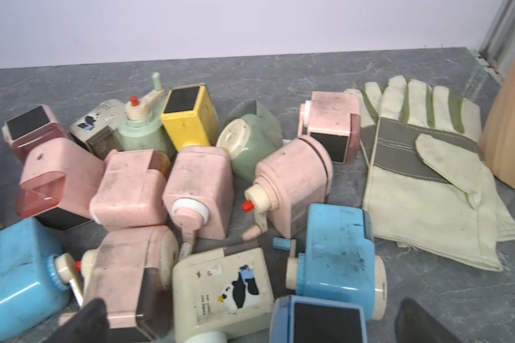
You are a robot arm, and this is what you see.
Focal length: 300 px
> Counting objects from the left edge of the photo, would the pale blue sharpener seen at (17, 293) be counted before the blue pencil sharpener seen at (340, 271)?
Yes.
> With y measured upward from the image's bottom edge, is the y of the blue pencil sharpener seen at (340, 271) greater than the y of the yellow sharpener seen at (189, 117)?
No.
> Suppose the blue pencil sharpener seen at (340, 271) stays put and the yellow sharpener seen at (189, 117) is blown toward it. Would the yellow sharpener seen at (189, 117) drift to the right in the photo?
Yes.
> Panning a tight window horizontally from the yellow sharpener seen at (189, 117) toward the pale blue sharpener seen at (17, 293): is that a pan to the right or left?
Left.
